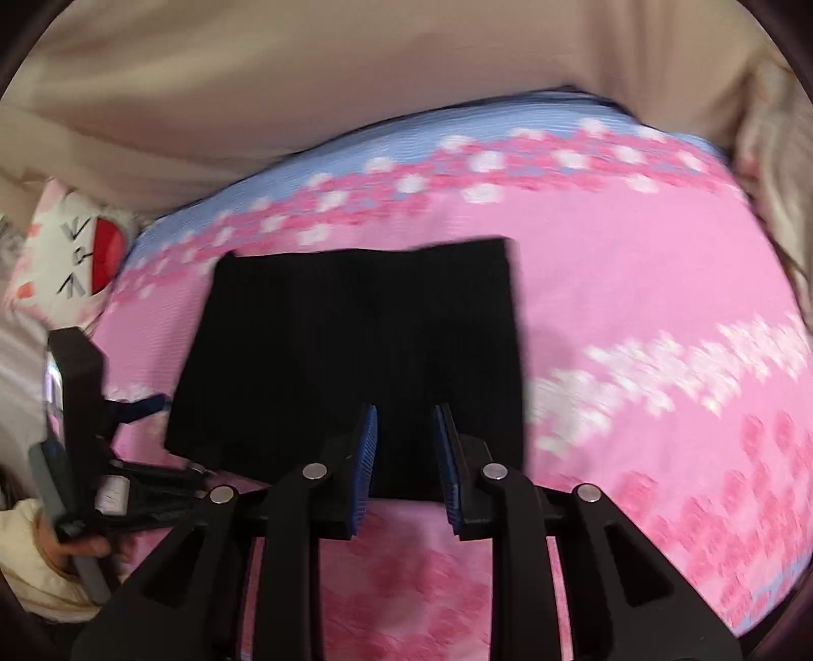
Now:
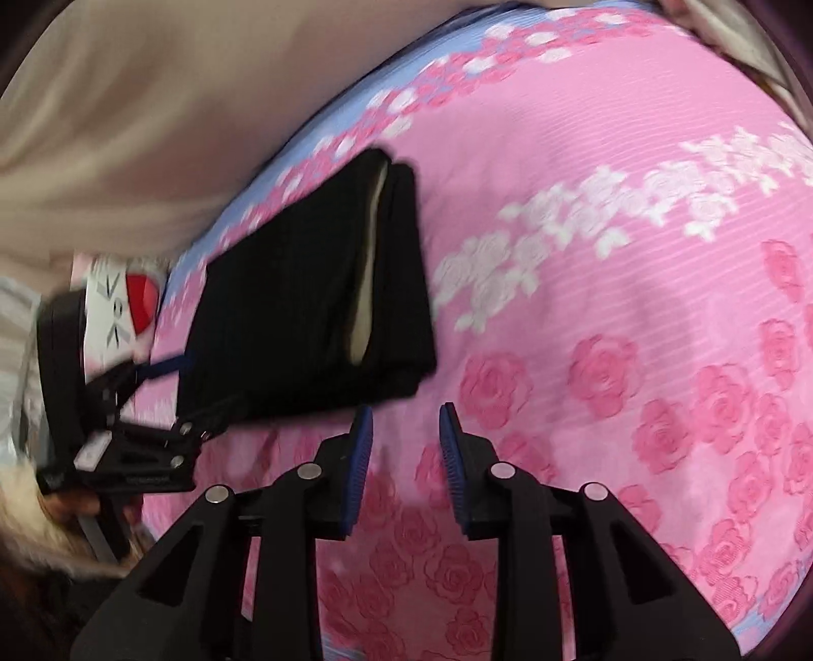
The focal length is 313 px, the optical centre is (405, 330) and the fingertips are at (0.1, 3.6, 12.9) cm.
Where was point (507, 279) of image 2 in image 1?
[585, 415]
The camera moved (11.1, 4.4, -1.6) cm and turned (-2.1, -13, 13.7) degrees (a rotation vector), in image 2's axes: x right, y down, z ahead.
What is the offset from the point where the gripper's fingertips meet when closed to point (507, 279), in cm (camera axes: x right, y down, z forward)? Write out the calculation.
Match in image 1: (585, 415)
Lens distortion: too large to triangulate
Depth by eye ≈ 16.3 cm
Right of the camera ≈ 5.6 cm
Down from the camera ≈ -2.8 cm
From the fingertips = (right, down, depth) − fingertips = (5.6, -2.8, 16.3) − (0.1, 3.6, 12.9) = (5.5, -6.4, 3.4) cm
Between the fingers? no
